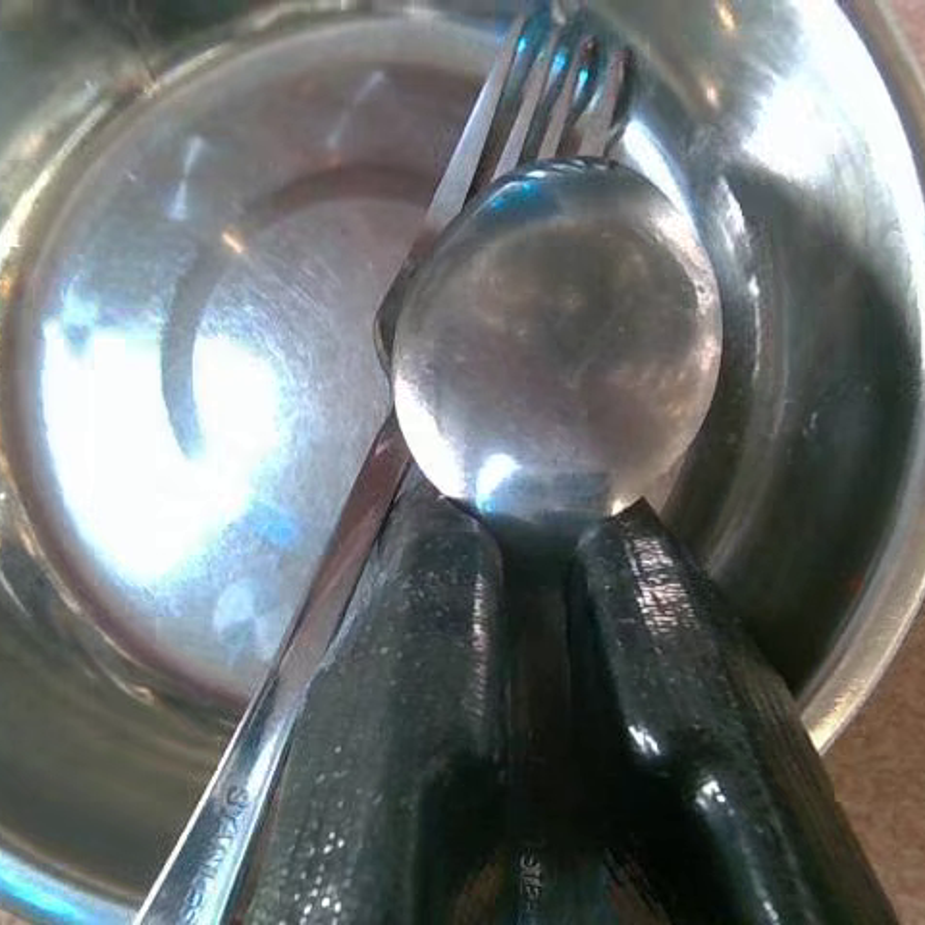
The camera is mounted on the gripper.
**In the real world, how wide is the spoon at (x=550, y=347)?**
A grasp on the spoon at (x=550, y=347) requires a jaw opening of about 34 millimetres.

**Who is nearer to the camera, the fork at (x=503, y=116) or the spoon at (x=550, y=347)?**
Checking the fork at (x=503, y=116) against the spoon at (x=550, y=347), the one with less depth is the spoon.

